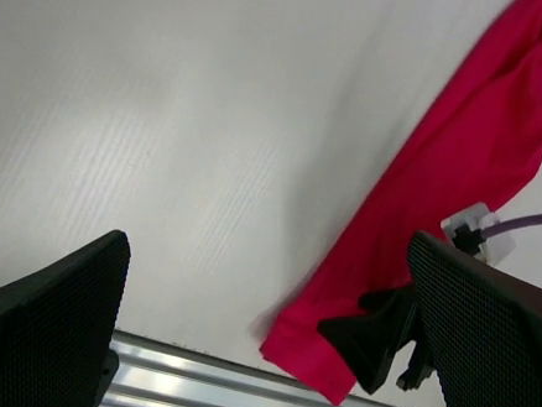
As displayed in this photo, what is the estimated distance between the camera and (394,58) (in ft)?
1.401

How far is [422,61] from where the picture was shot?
0.438 metres

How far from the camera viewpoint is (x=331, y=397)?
51.8 cm

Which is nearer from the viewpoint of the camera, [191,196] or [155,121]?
[155,121]

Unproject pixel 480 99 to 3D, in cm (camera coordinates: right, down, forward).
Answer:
(20.4, -10.1, 46.4)

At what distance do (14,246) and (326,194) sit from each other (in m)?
0.260

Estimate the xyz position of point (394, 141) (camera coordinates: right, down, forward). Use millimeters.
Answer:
(116, -59, 456)

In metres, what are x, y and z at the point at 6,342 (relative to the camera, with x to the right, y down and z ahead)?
(-0.044, 0.023, 0.081)

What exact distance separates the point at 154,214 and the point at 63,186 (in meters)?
0.072

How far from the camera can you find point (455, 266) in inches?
4.43

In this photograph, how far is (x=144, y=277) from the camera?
411mm

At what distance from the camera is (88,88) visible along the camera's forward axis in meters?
0.348

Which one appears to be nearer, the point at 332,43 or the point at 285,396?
the point at 332,43

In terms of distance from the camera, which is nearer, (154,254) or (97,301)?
(97,301)

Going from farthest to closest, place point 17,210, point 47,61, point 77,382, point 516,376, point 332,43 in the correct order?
point 332,43, point 17,210, point 47,61, point 77,382, point 516,376

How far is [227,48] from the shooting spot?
373mm

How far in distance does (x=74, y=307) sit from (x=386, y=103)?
38.1cm

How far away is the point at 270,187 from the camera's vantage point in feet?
1.396

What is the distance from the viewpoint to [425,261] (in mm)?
135

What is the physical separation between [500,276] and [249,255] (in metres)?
0.344

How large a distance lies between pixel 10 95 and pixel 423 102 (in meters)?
0.347

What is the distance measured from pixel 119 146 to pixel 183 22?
105 mm

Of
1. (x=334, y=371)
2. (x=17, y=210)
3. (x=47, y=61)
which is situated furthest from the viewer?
(x=334, y=371)
